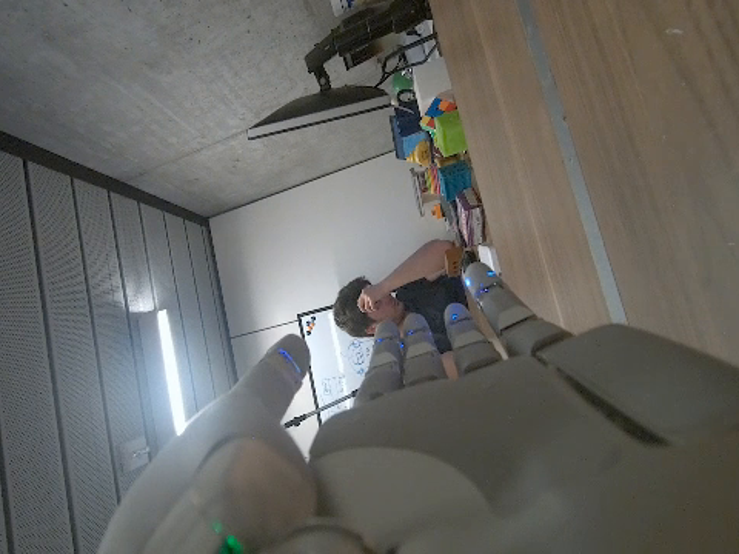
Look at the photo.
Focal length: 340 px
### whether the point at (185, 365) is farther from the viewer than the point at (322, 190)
No

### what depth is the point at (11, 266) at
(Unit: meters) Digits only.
1.15

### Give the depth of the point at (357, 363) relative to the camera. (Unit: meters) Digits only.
2.05

